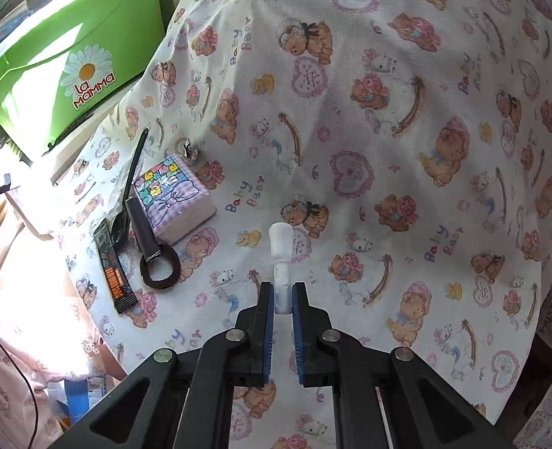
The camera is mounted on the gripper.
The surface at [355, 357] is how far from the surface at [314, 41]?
approximately 161 mm
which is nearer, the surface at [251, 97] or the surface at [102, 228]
the surface at [251, 97]
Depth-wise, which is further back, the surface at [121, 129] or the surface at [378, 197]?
the surface at [121, 129]
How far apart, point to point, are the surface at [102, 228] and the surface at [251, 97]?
approximately 183 mm
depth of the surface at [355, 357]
approximately 60 mm
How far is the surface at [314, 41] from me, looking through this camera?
approximately 112 mm
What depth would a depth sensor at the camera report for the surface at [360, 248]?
approximately 165 mm
